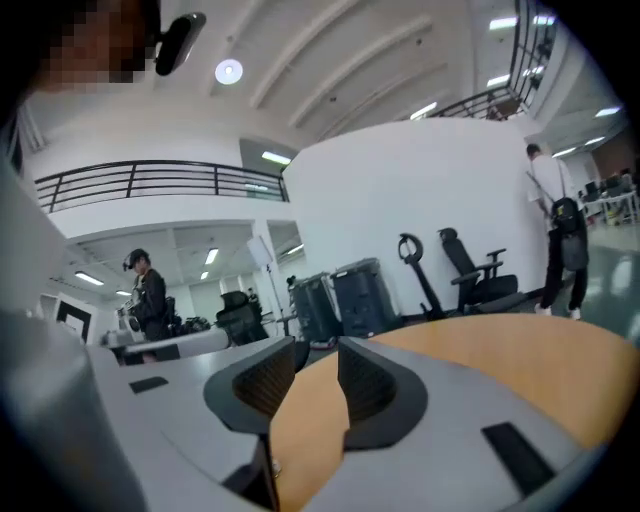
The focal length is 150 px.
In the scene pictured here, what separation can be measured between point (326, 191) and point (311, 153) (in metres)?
0.926

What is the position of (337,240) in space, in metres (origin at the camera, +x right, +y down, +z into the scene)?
(0.326, -0.301, 2.544)

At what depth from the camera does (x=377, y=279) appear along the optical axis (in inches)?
67.89

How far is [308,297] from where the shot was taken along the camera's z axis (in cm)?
215.5

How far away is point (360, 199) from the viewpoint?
2217 millimetres

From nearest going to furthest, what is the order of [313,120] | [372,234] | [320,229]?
[372,234], [320,229], [313,120]

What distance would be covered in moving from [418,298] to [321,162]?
2787mm

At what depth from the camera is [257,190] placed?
282.3 cm

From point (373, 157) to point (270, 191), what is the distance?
2269 millimetres

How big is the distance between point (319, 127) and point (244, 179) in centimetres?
379.4

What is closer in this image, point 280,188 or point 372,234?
point 372,234

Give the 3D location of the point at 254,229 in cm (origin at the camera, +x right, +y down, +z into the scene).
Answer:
(-112.5, -50.6, 252.5)

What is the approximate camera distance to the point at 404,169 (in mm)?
1779

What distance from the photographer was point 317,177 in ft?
8.614

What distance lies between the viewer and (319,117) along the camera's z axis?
398.4 cm

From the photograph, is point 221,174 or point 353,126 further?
point 353,126

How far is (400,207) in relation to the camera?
74.66 inches

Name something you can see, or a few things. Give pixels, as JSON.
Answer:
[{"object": "table", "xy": [519, 359]}, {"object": "person", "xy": [555, 231]}]
